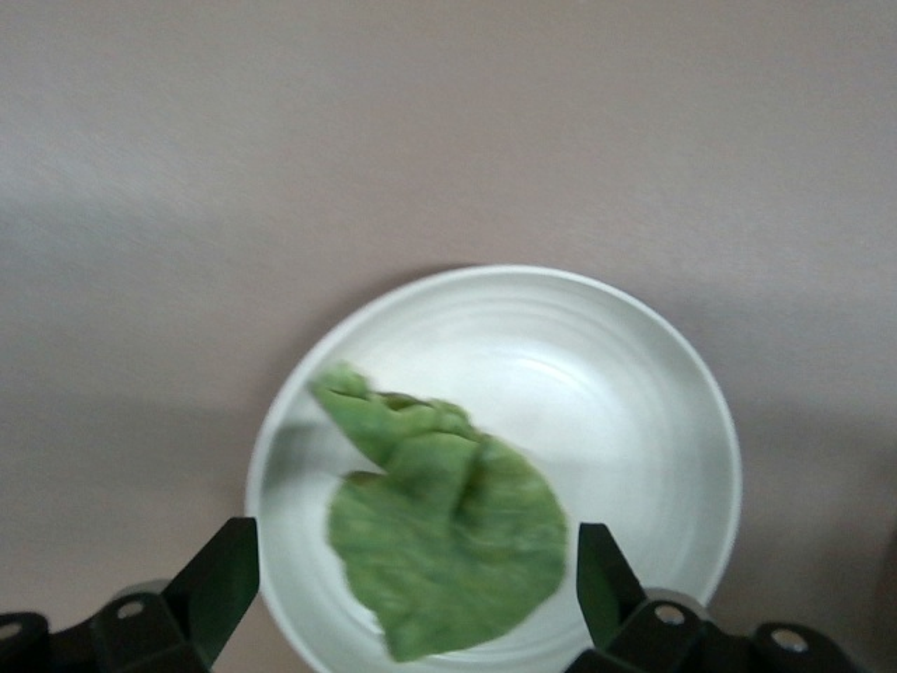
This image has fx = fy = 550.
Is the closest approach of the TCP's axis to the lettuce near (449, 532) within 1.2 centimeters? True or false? False.
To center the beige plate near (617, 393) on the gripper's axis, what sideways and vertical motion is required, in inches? 3.1 inches to the right / 1.4 inches up.
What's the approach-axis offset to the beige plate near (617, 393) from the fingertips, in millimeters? 69 millimeters.
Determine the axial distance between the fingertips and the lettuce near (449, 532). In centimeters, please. 5.9 centimeters.
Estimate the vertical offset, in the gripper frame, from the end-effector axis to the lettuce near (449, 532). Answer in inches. 0.9 inches down.
